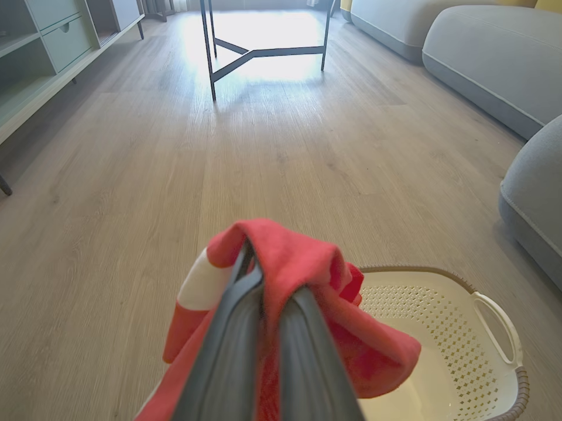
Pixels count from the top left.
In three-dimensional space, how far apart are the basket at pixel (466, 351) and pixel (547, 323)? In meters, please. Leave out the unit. 0.268
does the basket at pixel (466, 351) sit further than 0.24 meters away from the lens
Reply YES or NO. YES
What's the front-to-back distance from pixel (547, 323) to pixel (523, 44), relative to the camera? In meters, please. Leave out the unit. 0.390
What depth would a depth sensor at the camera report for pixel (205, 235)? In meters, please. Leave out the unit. 0.739
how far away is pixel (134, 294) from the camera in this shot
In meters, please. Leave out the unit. 0.621
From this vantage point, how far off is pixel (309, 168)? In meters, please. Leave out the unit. 0.942
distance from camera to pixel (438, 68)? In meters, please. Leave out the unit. 1.404
